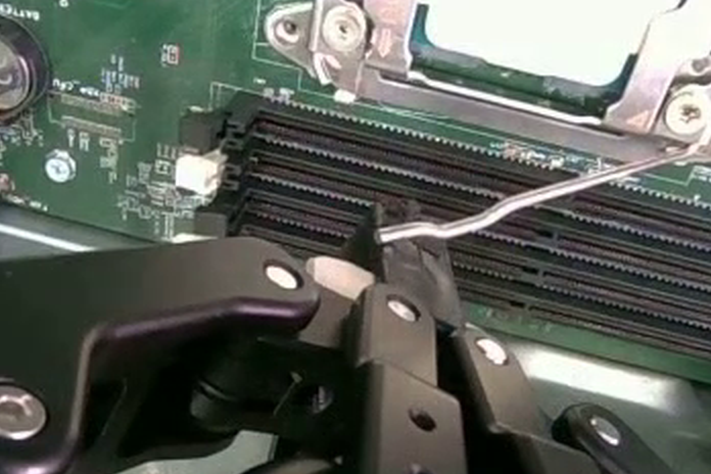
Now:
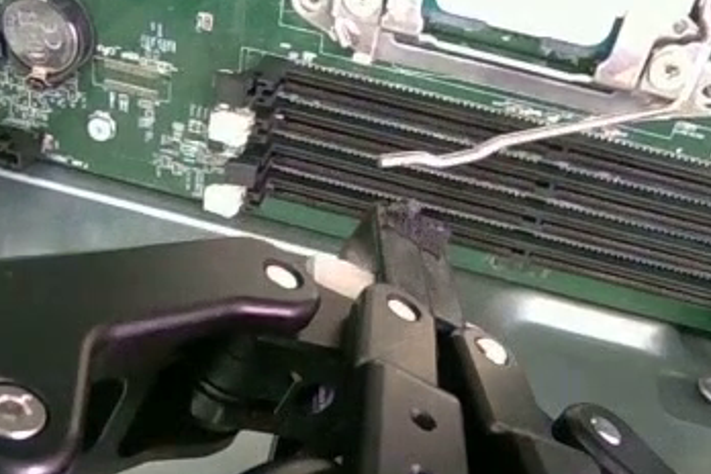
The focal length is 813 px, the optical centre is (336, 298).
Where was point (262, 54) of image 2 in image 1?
[235, 90]
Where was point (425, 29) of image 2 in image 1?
[415, 65]
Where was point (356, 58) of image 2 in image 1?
[338, 96]
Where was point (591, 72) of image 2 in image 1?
[600, 113]
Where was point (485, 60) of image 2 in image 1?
[481, 99]
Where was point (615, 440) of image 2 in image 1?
on the gripper
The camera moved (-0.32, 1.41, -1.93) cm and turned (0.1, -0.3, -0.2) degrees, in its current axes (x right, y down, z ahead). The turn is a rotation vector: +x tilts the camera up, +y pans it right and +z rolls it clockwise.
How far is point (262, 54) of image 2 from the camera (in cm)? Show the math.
Same point in image 1: (235, 90)
Lens distortion: small
With the camera's turn undone = (235, 90) rotated by (-0.1, 0.3, 0.2) degrees = (240, 91)
Shift in y = 91 - 54 = 37 px
Pixels from centre = 91 - 298 = -207 px
Depth = (focal length * move down - pixels from centre * move ahead) / shift = (813 * 1.41 - (-207) * (-1.93)) / 37 = (1146.33 - 399.51) / 37 = 746.82 / 37 = 20.2 cm
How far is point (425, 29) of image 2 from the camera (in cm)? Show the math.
Same point in image 1: (415, 65)
Lens distortion: small
With the camera's turn undone = (415, 65) rotated by (-0.1, 0.3, 0.2) degrees = (420, 67)
Shift in y = 67 - 29 = 38 px
Pixels from centre = 67 - 298 = -231 px
Depth = (focal length * move down - pixels from centre * move ahead) / shift = (813 * 1.41 - (-231) * (-1.93)) / 38 = (1146.33 - 445.83) / 38 = 700.5 / 38 = 18.4 cm
